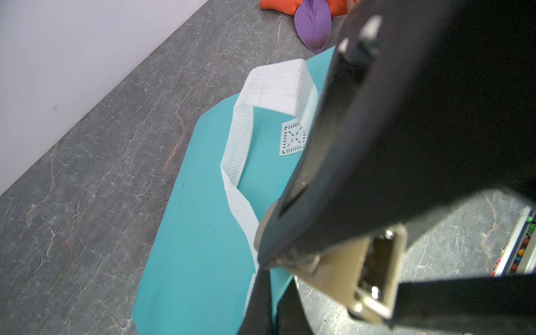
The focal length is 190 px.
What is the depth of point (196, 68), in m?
0.378
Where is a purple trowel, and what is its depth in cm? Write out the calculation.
Pixel: (313, 13)
Opposite edges: (295, 26), (330, 26)
Size in pixels = 330 - 295 = 35 px
True size ≈ 6.9 cm
Depth = focal length × true size / size in pixels = 190 × 6.9 / 35 = 37.5 cm
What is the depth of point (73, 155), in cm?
34.2
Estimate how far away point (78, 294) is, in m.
0.294
